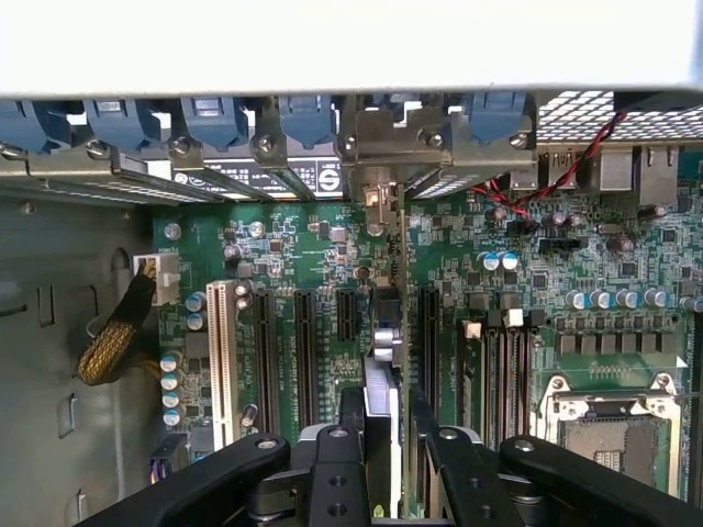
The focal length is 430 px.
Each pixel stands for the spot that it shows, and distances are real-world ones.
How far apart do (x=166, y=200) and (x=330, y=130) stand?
0.387ft

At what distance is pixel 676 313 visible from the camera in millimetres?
220

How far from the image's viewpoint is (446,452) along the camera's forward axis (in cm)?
9.5

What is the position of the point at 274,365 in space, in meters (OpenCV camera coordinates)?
(-0.038, 0.048, 0.217)

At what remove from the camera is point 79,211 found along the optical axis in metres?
0.167

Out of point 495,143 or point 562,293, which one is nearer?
point 495,143

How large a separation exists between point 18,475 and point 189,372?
0.087 m

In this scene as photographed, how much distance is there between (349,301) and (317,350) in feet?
0.104

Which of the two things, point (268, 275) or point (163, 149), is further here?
point (268, 275)

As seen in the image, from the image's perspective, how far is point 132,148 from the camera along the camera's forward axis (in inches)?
3.77

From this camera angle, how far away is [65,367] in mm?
159

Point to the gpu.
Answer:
(383, 346)

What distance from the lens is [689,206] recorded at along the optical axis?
0.709 ft

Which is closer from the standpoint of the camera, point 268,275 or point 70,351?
point 70,351

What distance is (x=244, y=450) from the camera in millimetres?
96

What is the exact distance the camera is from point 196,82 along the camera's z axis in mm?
62

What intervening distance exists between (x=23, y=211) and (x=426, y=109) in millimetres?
130

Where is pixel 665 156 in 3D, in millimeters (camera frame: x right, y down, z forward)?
(136, -48, 184)
